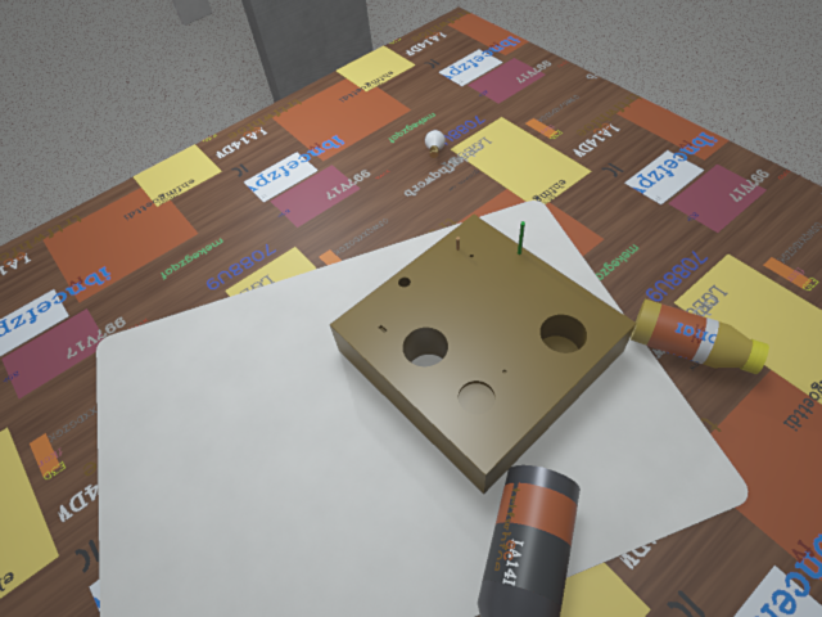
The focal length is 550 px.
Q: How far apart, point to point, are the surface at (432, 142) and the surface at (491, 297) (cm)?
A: 29
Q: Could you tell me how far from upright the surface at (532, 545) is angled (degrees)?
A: 90
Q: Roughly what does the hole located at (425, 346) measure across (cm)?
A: 4
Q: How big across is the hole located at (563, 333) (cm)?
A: 4
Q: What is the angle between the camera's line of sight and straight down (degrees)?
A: 35
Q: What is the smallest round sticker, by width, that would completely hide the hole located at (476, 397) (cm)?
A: 3
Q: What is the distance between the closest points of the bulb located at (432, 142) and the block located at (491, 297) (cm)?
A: 15
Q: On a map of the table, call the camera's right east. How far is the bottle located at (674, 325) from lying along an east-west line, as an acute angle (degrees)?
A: 26
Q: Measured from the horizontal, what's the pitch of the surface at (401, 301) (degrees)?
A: 0
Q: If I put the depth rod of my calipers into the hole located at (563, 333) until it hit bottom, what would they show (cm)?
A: 4
